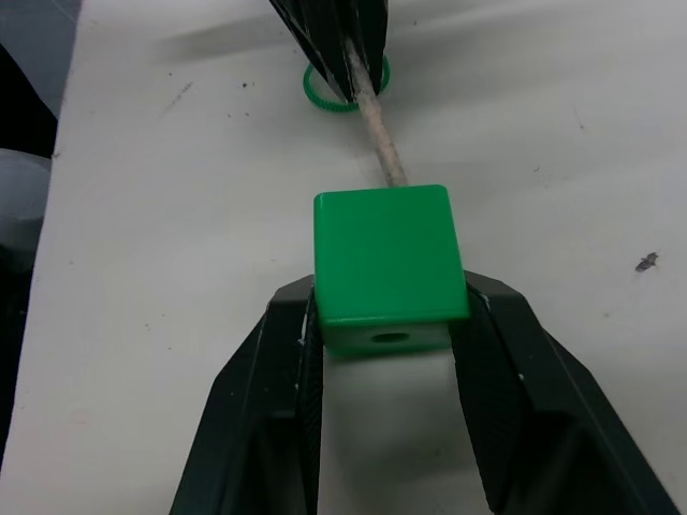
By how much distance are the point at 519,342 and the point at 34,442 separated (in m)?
0.114

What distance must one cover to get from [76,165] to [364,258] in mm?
118

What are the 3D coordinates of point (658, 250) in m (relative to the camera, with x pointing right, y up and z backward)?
(0.084, 0.001, -0.111)

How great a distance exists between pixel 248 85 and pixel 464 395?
5.03 inches

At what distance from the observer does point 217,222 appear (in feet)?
0.409

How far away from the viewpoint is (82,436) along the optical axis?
10.1cm

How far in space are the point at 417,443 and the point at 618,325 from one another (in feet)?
0.187

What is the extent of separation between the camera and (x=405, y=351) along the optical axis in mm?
100

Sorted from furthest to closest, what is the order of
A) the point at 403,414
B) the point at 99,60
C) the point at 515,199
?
the point at 99,60, the point at 515,199, the point at 403,414

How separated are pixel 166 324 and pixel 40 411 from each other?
3.7cm

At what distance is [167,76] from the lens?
0.528 feet

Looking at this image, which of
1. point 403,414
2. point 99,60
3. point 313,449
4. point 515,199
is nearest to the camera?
point 313,449

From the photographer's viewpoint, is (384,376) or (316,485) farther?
(384,376)

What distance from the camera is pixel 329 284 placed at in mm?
79

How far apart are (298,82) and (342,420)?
0.115m

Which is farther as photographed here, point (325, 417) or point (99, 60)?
point (99, 60)

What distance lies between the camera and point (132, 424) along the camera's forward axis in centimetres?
10.1

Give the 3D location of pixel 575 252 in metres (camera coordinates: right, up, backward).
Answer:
(0.061, 0.000, -0.110)

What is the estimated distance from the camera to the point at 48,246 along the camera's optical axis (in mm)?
128

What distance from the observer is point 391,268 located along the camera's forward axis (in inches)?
3.13

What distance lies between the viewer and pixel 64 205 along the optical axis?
13.5 centimetres

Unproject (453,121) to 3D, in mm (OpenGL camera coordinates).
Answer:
(35, 42, -132)
